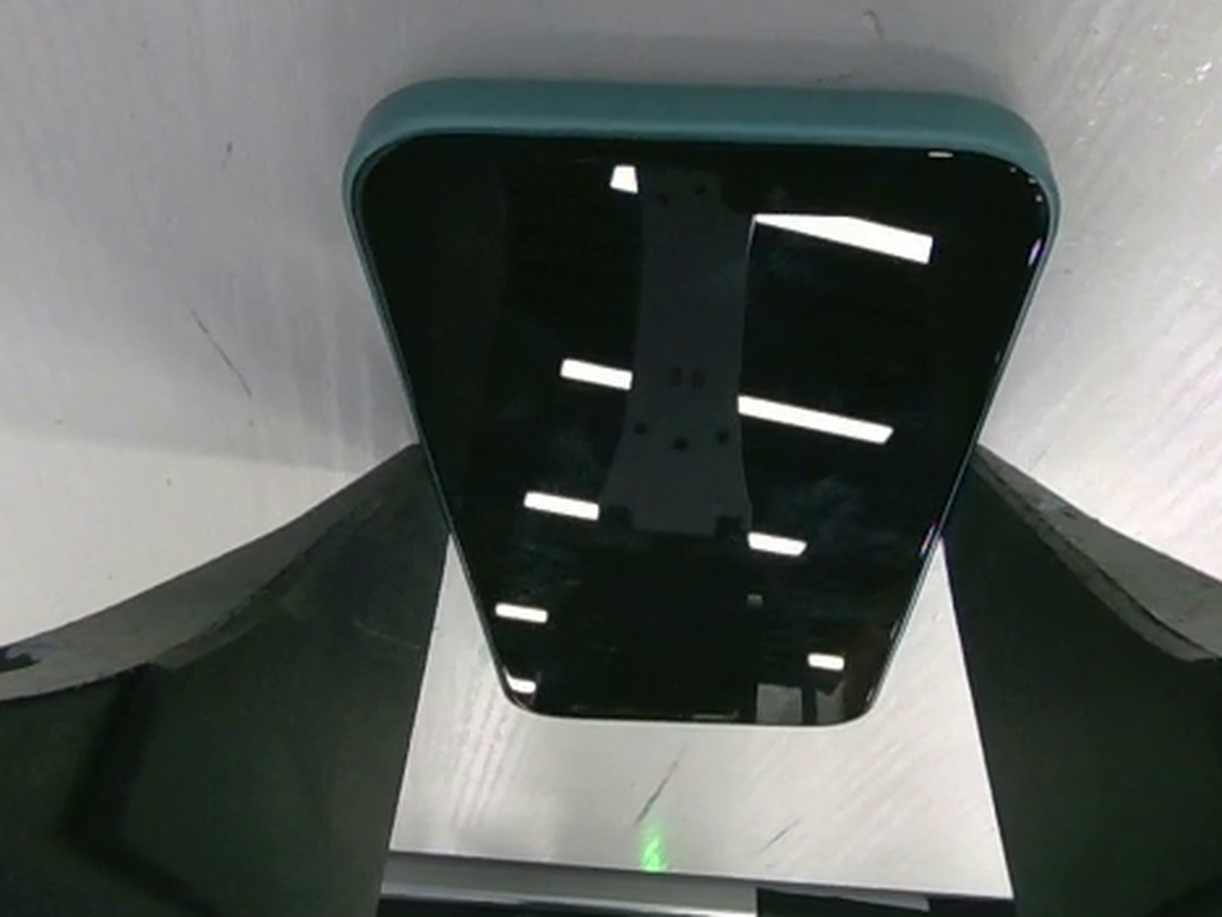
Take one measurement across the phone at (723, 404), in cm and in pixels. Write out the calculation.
Physical span ≈ 6.8 cm
Opposite edges: (412, 395), (983, 413)
Span in pixels = sqrt((983 - 412)^2 + (413 - 395)^2) = 571 px
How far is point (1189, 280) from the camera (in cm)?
11.9
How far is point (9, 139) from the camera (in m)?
0.11
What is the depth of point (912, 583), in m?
0.15
